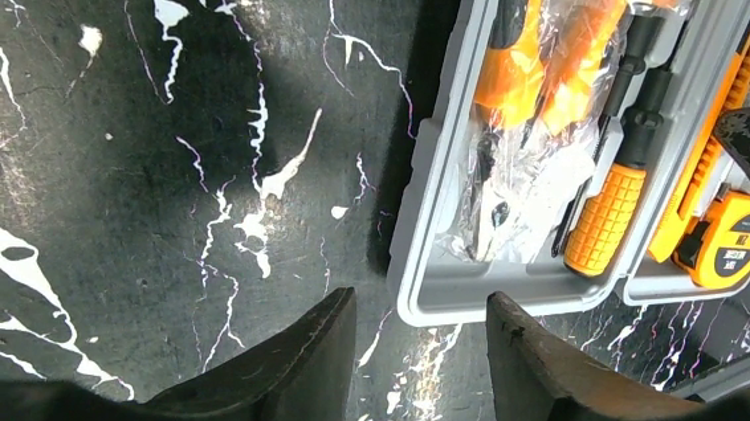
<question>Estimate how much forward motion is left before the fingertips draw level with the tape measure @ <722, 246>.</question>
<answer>about 96 mm</answer>
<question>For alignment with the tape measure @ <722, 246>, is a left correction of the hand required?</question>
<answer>no</answer>
